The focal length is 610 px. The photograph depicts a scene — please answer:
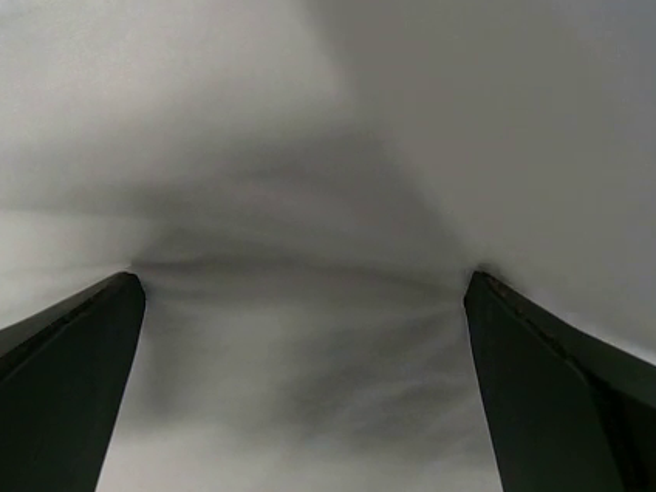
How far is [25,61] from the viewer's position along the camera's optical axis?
126 millimetres

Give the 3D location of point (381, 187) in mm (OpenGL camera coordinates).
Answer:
(12, 13, -139)

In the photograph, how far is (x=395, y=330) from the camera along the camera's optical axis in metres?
0.16

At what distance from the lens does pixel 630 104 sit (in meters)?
0.13

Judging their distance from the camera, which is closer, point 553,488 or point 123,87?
point 553,488

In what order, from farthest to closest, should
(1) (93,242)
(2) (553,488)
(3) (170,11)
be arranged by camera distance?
(1) (93,242) > (3) (170,11) > (2) (553,488)

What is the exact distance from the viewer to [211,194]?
0.457 ft

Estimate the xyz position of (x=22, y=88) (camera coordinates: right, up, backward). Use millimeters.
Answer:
(-66, 34, -128)

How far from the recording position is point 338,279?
150 mm

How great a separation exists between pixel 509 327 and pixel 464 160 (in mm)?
39

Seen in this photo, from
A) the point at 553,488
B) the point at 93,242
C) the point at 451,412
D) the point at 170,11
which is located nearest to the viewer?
the point at 553,488

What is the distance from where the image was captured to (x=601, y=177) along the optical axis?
138 millimetres

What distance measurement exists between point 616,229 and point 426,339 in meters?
0.05

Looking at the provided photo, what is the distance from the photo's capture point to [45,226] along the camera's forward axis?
0.469ft

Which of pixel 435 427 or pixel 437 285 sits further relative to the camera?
pixel 435 427

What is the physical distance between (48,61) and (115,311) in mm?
55

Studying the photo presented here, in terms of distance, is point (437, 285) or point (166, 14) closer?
point (166, 14)

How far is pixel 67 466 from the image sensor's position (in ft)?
0.36

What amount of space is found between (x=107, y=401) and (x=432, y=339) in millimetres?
80

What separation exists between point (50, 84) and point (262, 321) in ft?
0.24

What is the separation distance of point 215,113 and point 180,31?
0.02 meters

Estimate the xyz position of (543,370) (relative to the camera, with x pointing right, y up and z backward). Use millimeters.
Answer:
(36, -21, -101)

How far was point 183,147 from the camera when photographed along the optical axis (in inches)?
5.30
